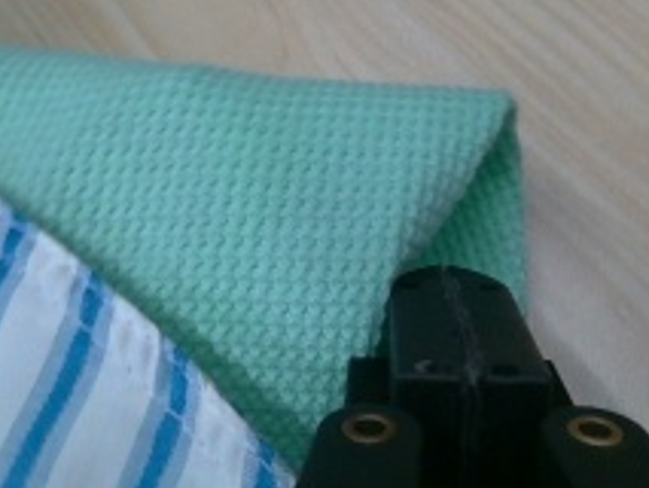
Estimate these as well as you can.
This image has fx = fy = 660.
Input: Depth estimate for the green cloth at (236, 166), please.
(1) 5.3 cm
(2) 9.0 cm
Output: (2) 9.0 cm
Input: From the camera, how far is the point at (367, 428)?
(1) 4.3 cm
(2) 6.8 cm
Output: (2) 6.8 cm
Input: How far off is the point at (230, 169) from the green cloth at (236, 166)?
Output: 0.1 cm
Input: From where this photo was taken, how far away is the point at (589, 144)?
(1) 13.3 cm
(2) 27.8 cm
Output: (1) 13.3 cm
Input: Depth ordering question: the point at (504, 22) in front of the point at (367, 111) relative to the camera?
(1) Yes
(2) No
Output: (2) No
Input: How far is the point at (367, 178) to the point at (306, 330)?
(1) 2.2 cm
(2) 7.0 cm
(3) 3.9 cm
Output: (1) 2.2 cm
